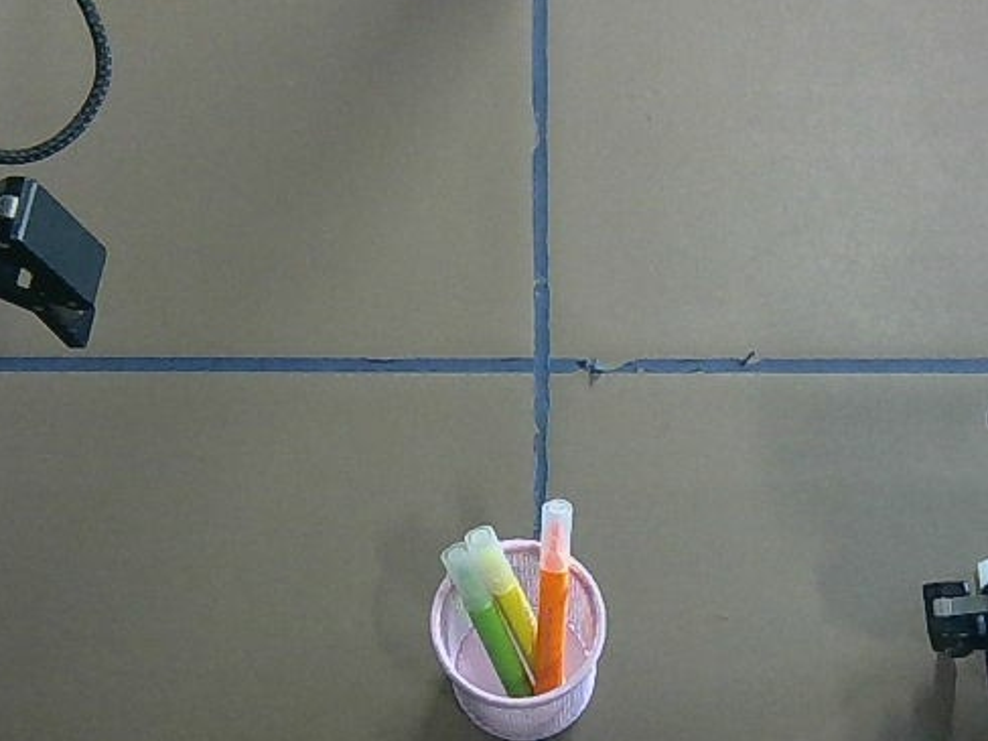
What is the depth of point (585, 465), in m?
0.871
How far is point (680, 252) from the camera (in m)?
0.930
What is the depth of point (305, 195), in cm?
94.1
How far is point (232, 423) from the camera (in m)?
0.882
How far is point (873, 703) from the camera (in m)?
0.822
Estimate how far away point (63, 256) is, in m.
0.555
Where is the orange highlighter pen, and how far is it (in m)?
(552, 559), 0.740 m
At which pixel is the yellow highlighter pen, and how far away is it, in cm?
(500, 571), 75.0 cm
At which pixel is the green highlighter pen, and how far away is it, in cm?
(467, 577), 74.2 cm
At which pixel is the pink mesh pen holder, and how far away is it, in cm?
(562, 715), 80.4 cm
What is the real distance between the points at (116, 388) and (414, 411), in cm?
18.9
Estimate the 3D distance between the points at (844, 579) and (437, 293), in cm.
31.7
